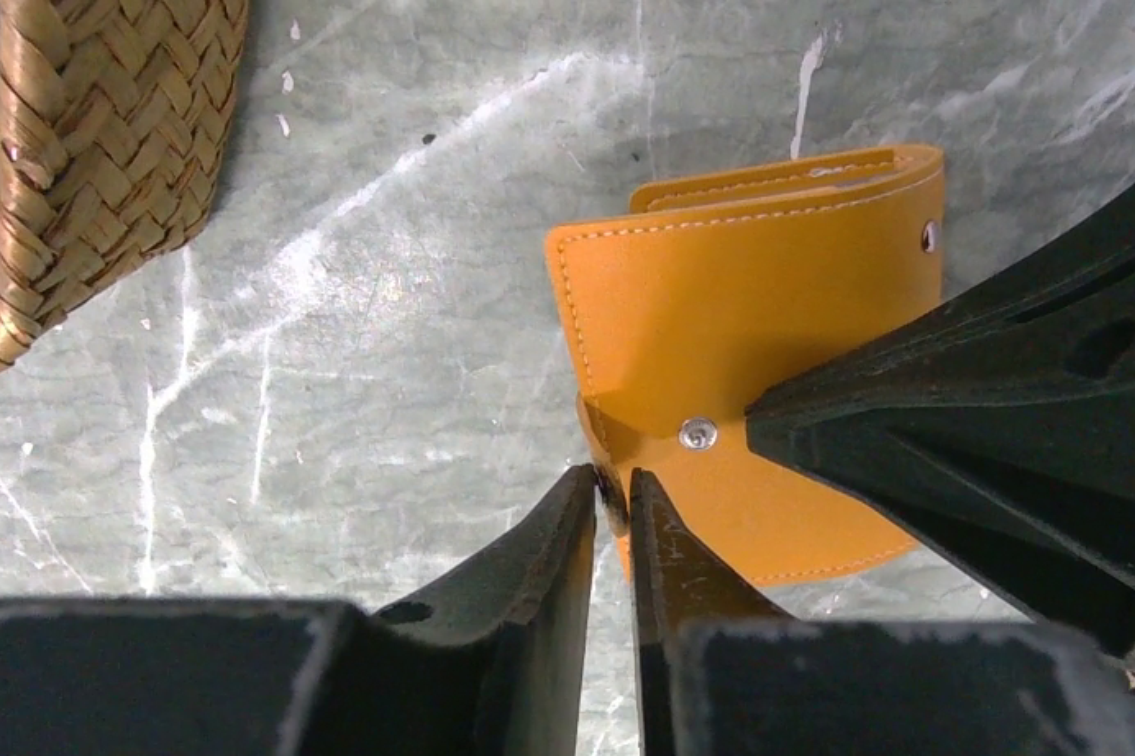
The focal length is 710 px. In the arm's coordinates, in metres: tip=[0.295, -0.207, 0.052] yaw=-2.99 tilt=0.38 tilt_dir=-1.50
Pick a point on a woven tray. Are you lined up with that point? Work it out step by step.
Woven tray: pixel (118, 66)
Spot straight below the gripper: (612, 439)
Error right in the image ≈ -0.073 m
Error up in the image ≈ 0.080 m
Image right, in the arm's axes = (cos(yaw), sin(yaw)) = (cos(-2.99), sin(-2.99)) = (-0.989, -0.151)
Image up, in the arm's axes = (-sin(yaw), cos(yaw)) = (0.151, -0.989)
Move = error right × image right + error up × image up = -0.073 × (-0.989, -0.151) + 0.080 × (0.151, -0.989) = (0.084, -0.068) m
New position = tip + move = (0.295, -0.207) + (0.084, -0.068) = (0.379, -0.275) m
Distance to move = √(0.084² + (-0.068)²) = 0.108 m
Lined up (within 0.02 m)? 0.108 ≥ 0.02, so no
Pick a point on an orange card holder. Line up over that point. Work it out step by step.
Orange card holder: pixel (766, 263)
Spot straight below the gripper: (612, 439)
Error right in the image ≈ 0.032 m
Error up in the image ≈ 0.043 m
Image right, in the arm's axes = (cos(yaw), sin(yaw)) = (cos(-2.99), sin(-2.99)) = (-0.989, -0.151)
Image up, in the arm's axes = (-sin(yaw), cos(yaw)) = (0.151, -0.989)
Move = error right × image right + error up × image up = 0.032 × (-0.989, -0.151) + 0.043 × (0.151, -0.989) = (-0.025, -0.047) m
New position = tip + move = (0.295, -0.207) + (-0.025, -0.047) = (0.270, -0.254) m
Distance to move = √((-0.025)² + (-0.047)²) = 0.053 m
Lined up to begin with (within 0.02 m)? 0.053 ≥ 0.02, so no
